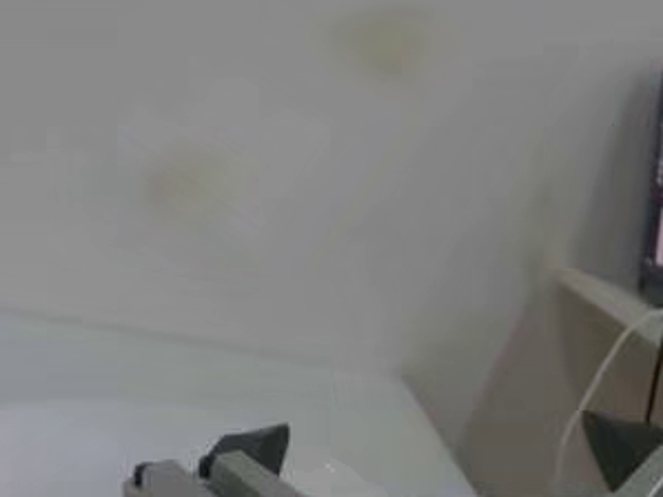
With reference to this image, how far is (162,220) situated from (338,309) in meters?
0.190

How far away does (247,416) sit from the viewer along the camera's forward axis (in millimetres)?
592

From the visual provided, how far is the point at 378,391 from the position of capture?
27.98 inches

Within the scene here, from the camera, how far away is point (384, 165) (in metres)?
0.722

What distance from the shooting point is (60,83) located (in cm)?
65.3

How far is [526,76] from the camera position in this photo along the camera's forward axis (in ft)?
2.400

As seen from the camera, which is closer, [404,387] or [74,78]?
[74,78]

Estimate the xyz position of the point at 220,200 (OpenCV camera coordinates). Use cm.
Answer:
(-10.1, -4.4, 69.8)

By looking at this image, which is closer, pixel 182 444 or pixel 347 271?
pixel 182 444

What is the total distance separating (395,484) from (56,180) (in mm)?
392

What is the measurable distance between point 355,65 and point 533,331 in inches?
13.67

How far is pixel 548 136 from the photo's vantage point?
749mm

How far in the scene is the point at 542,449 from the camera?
0.828 m

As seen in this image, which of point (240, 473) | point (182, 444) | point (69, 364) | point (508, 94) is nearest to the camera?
point (240, 473)

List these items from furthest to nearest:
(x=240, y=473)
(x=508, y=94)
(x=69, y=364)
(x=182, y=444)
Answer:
(x=508, y=94)
(x=69, y=364)
(x=182, y=444)
(x=240, y=473)

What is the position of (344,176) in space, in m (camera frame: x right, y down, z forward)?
(0.015, -0.070, 0.717)

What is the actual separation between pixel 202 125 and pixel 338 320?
0.231 metres

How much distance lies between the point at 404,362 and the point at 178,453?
332mm

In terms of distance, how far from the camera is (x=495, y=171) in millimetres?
747

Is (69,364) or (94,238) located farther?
(94,238)

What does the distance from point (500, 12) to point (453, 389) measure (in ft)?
1.298

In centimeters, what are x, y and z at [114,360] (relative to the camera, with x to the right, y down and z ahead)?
(-17.9, 9.4, 62.8)

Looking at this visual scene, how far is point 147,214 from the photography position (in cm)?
68.8
